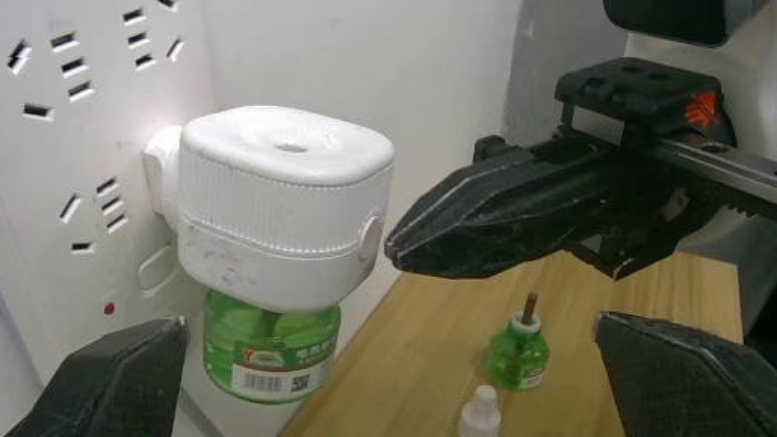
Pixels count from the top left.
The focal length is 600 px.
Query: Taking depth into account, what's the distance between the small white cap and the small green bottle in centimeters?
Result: 6.4 centimetres
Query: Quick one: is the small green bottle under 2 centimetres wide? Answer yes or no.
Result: no
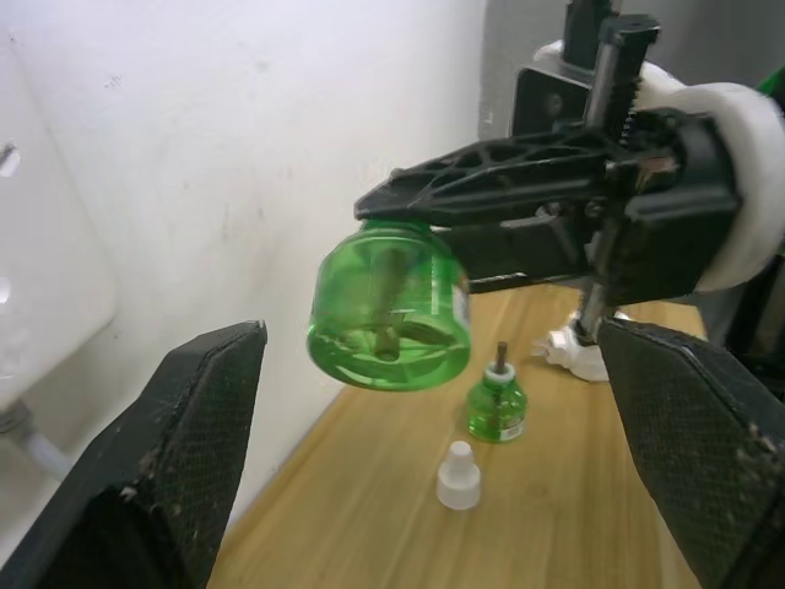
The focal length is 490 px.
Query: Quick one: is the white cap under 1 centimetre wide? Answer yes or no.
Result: no
